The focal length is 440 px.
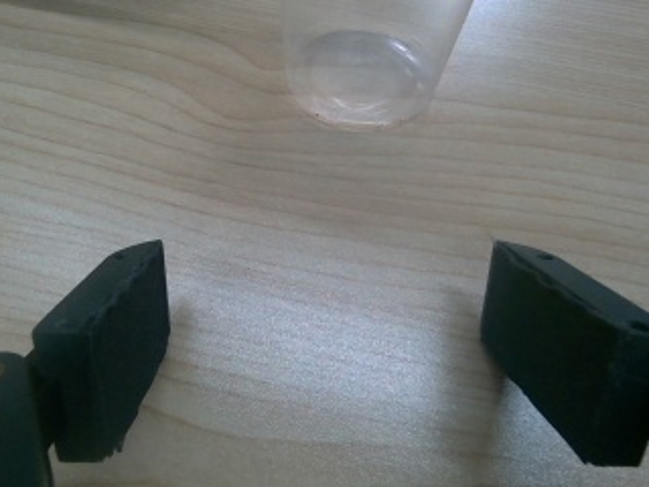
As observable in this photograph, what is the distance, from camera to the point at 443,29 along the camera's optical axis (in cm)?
12.8

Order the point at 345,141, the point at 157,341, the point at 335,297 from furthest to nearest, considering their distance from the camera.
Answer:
the point at 345,141
the point at 335,297
the point at 157,341

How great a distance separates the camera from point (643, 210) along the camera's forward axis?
13.0 cm

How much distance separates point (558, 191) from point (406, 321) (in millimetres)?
61

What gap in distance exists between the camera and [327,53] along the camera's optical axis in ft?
0.449

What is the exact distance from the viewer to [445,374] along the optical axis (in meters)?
0.103

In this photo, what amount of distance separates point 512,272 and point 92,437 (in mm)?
75

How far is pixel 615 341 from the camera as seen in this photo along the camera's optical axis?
2.54 inches

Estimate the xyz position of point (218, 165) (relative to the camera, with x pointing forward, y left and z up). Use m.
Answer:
(0.127, 0.031, 0.023)

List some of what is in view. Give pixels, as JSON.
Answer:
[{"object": "small clear cup", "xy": [370, 61]}]

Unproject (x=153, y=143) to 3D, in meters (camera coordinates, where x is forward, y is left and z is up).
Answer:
(0.130, 0.052, 0.031)

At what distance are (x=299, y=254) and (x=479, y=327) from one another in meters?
0.047

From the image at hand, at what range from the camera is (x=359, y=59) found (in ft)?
0.451

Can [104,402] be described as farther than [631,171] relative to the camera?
No

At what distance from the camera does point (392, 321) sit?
0.356 feet

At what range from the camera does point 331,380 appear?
3.96 inches

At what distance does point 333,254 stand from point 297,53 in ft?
0.223

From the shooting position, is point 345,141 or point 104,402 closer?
point 104,402
